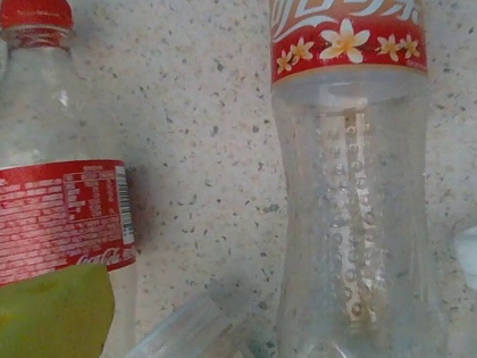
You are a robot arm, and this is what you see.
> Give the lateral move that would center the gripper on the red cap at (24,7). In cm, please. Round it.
Left by 12 centimeters.
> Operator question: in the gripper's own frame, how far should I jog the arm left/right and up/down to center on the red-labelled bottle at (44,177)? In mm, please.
Left by 94 millimeters, down by 21 millimeters.
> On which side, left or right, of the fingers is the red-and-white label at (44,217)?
Left.
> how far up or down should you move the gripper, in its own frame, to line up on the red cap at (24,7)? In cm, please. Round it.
Up by 3 centimeters.
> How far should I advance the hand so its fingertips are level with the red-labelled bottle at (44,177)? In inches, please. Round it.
3 inches.
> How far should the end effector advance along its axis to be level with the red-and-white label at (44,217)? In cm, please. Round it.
6 centimeters.
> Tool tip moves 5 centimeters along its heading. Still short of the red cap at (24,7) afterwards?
Yes.
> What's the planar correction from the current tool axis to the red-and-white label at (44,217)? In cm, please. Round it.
Left by 9 centimeters, down by 3 centimeters.
